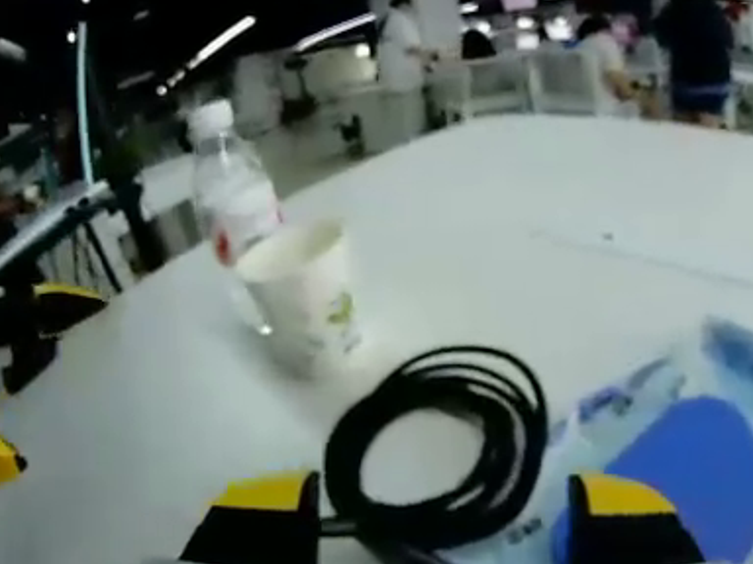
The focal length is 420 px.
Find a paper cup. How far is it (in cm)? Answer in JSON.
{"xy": [295, 275], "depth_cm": 20.3}
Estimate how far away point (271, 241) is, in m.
0.250
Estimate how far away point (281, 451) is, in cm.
20.3
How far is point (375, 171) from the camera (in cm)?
67.6
